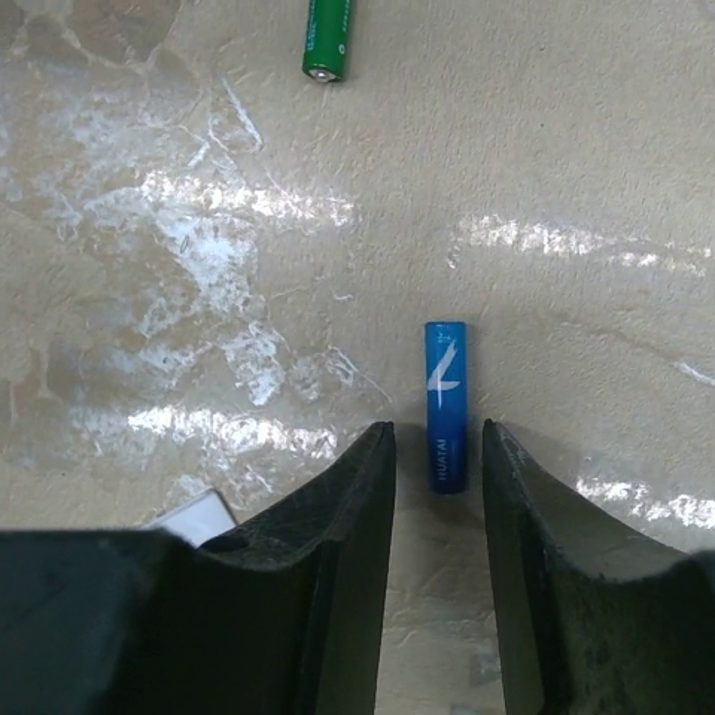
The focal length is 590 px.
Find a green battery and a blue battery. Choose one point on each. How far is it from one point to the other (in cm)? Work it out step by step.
Green battery: at (328, 36), depth ≈ 13.8 cm
Blue battery: at (446, 391), depth ≈ 14.4 cm
Offset across the image ≈ 8.9 cm
Depth offset = 14.4 − 13.8 = 0.6 cm
Straight-line distance = √(offset across the image² + depth offset²) = √(8.9² + 0.6²) = 8.9 cm
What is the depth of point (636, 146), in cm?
14.2
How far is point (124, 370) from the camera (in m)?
0.161
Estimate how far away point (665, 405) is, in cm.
14.7
